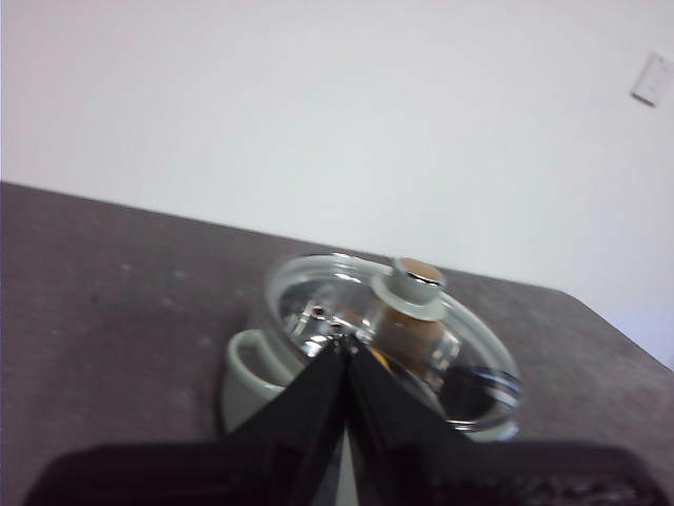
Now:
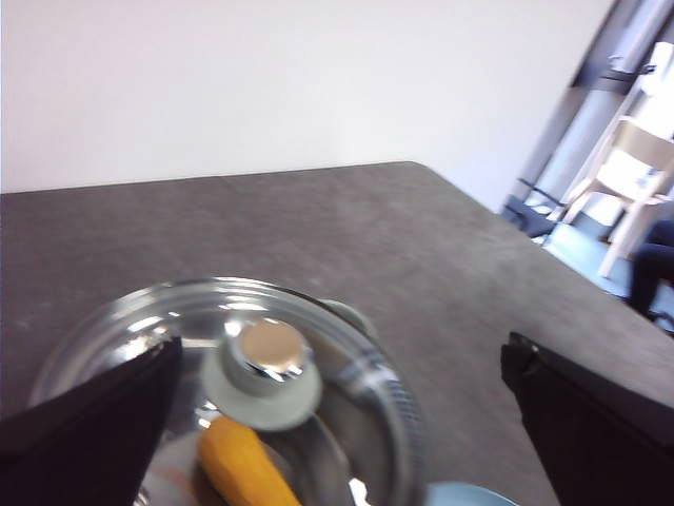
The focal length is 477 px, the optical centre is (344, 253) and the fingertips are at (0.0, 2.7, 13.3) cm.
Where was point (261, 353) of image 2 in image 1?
[416, 271]
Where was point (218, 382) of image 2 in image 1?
[383, 288]
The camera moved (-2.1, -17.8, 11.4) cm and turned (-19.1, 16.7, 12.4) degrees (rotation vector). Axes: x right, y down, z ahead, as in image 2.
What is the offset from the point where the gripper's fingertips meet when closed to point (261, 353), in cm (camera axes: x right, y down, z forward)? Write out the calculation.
Match in image 1: (416, 271)
Lens distortion: small
With the camera's turn undone = (416, 271) rotated by (19.1, -16.7, -12.4) degrees = (260, 107)
Shift in y = 107 - 353 = -246 px
Pixels from centre = 107 - 253 = -146 px
Depth = (focal length * move down - pixels from centre * move ahead) / shift = (477 * (-17.8) - (-146) * 11.4) / (-246) = (-8490.6 - (-1664.4)) / (-246) = -6826.2 / (-246) = 27.7 cm
Right of the camera = (x - centre x) * depth / focal length = (261 - 344) * 27.7 / 477 = -4.8 cm
Down from the camera = (y - centre y) * depth / focal length = (353 - 253) * 27.7 / 477 = 5.8 cm
Offset = (right, down, depth) - fingertips = (-4.8, 5.8, 27.7) - (0.0, 2.7, 13.3) = (-4.8, 3.1, 14.4) cm
If I closed now, would that point be between the fingertips? no
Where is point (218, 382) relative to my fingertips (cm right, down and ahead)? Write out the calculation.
Match in image 1: (383, 288)
Lens distortion: small
With the camera's turn undone = (383, 288) rotated by (19.1, -16.7, -12.4) degrees = (230, 131)
Shift in y = 131 - 382 = -251 px
Pixels from centre = 131 - 253 = -122 px
Depth = (focal length * move down - pixels from centre * move ahead) / shift = (477 * (-17.8) - (-122) * 11.4) / (-251) = (-8490.6 - (-1390.8)) / (-251) = -7099.8 / (-251) = 28.3 cm
Right of the camera = (x - centre x) * depth / focal length = (218 - 344) * 28.3 / 477 = -7.5 cm
Down from the camera = (y - centre y) * depth / focal length = (382 - 253) * 28.3 / 477 = 7.7 cm
Offset = (right, down, depth) - fingertips = (-7.5, 7.7, 28.3) - (0.0, 2.7, 13.3) = (-7.5, 5.0, 15.0) cm
If I closed now, would that point be between the fingertips? no
